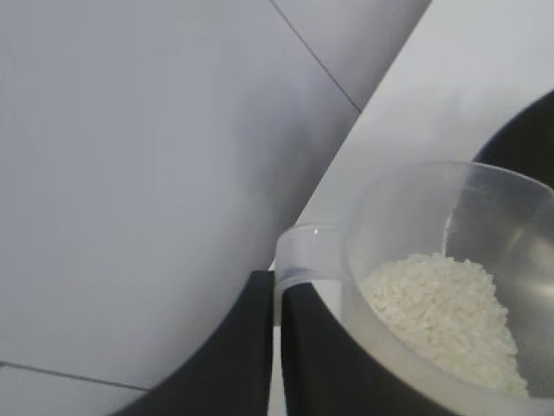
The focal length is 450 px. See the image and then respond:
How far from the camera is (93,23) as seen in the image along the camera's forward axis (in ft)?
1.102

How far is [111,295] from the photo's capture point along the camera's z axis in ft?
1.324

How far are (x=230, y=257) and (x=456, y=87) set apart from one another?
0.287m

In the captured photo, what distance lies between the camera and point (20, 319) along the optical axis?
356 millimetres

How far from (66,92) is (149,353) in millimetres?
262

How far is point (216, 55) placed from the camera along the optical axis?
408mm

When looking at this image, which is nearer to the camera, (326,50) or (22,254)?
(22,254)

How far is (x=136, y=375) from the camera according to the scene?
1.467 feet

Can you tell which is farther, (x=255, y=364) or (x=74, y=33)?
(x=74, y=33)

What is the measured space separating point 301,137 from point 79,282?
0.271 m

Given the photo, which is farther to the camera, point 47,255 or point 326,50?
point 326,50

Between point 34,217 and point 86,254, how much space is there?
0.053 metres

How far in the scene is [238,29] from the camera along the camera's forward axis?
0.416 metres

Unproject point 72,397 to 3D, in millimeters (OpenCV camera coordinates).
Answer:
(-189, 180, 406)

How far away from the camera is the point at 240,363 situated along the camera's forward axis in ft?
0.243

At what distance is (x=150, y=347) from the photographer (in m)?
0.450

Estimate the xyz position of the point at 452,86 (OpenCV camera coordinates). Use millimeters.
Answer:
(163, -106, 432)

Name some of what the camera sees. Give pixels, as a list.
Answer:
- scoop (450, 261)
